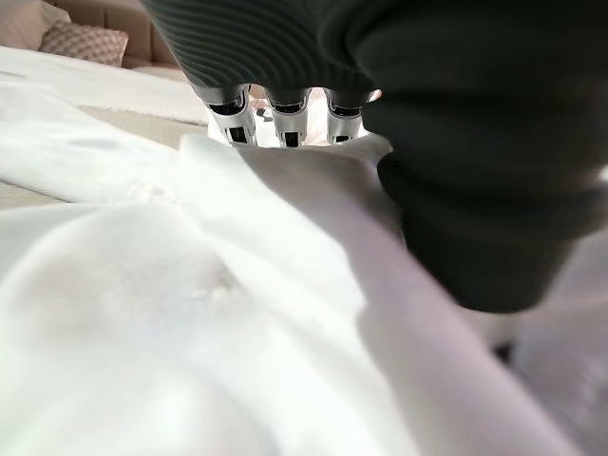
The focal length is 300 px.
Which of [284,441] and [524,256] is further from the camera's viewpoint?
[284,441]

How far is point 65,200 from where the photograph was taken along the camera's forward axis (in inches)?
8.47

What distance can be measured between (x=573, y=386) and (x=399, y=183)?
108mm

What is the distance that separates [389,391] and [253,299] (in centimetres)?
4.9

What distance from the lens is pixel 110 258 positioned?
0.111m

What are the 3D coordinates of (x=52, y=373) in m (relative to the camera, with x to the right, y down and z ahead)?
(-0.077, 0.038, 0.086)

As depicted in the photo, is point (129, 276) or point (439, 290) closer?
point (439, 290)

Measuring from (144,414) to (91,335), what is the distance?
0.035 m

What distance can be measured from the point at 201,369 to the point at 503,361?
82 millimetres

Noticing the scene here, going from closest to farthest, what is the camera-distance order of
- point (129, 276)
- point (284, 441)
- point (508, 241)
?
point (508, 241) → point (284, 441) → point (129, 276)

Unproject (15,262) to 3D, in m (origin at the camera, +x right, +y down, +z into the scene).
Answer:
(-0.110, 0.006, 0.108)

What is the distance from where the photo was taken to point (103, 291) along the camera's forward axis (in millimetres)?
104

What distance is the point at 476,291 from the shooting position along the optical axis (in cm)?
6.1

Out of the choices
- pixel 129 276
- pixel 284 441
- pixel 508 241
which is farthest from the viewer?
pixel 129 276

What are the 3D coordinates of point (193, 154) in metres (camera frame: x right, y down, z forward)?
(-0.037, -0.028, 0.092)

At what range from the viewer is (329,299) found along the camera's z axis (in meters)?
0.071

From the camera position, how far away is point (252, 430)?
0.079 m

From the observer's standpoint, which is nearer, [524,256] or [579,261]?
[524,256]

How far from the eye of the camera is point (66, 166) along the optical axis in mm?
217

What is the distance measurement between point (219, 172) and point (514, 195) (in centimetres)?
7.5

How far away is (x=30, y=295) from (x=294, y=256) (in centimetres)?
9.3

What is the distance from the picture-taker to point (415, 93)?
6.9cm

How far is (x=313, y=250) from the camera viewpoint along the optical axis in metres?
0.073
